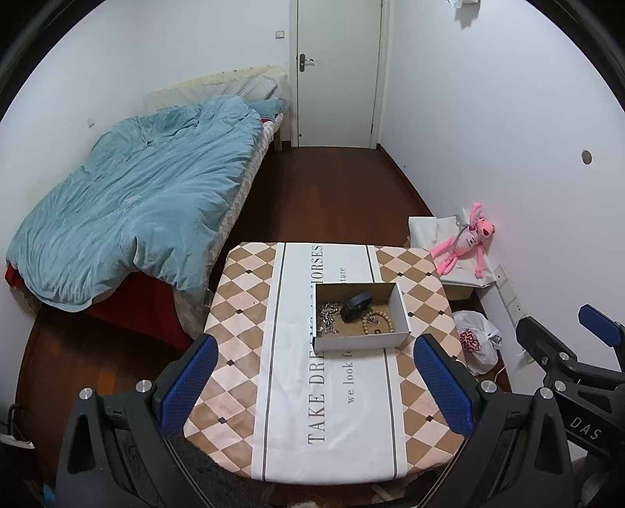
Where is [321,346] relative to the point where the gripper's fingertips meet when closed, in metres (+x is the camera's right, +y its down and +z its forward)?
(0.013, 0.116, 0.299)

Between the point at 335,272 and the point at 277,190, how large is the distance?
4.268 ft

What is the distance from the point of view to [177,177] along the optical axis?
75.0 cm

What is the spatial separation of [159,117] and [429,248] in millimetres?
2157

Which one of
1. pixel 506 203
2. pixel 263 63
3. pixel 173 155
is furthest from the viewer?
pixel 263 63

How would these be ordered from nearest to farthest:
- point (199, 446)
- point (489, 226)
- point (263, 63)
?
point (199, 446)
point (489, 226)
point (263, 63)

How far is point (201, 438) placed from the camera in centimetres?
31.3

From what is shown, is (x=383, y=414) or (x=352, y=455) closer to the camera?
(x=352, y=455)

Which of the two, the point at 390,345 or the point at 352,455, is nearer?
the point at 352,455

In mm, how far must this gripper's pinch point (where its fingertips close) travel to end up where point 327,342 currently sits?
302

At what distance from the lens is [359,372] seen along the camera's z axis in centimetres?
42.1

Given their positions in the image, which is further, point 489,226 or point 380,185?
point 380,185

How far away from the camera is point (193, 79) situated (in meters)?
1.58

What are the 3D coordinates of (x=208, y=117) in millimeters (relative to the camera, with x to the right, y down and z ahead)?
(-785, -1102, 1404)

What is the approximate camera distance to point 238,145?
3.029 ft

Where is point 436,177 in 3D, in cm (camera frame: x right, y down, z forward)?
(77.5, -55.9, 131.2)

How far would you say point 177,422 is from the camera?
0.06 m

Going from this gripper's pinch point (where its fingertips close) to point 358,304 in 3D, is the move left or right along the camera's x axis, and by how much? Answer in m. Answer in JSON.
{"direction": "right", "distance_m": 0.088}

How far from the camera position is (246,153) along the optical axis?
932mm

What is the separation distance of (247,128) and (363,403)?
4.300ft

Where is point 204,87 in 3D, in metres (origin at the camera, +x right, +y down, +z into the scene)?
(-1.047, -1.696, 1.640)

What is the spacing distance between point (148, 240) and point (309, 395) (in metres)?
0.48

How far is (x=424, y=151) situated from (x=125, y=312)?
1866mm

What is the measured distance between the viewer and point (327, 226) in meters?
1.43

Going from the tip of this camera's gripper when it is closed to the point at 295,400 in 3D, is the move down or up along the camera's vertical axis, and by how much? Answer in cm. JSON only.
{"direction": "down", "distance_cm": 20.7}

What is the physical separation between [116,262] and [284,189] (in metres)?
1.42

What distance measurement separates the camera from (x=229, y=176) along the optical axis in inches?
29.94
